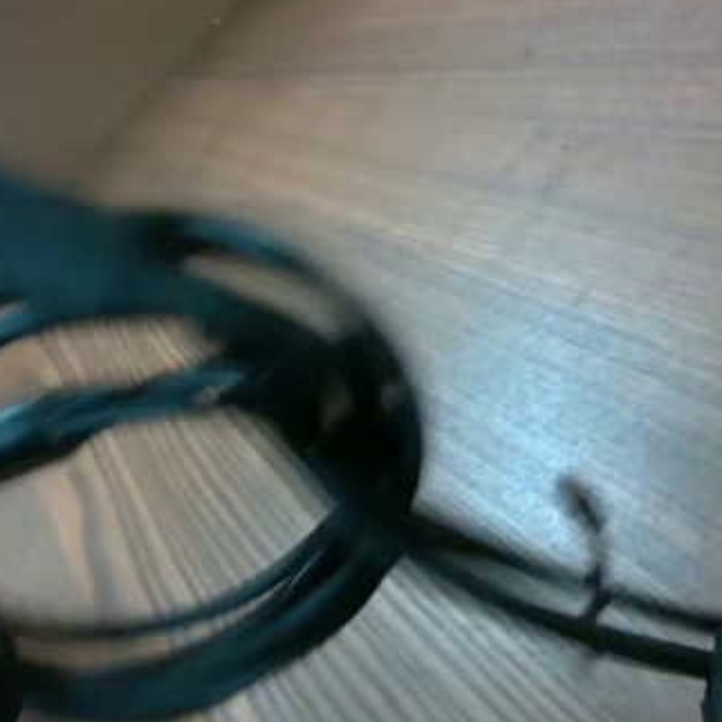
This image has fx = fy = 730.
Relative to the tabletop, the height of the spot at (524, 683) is 0.0 cm.
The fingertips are 16.0 cm off the tabletop.
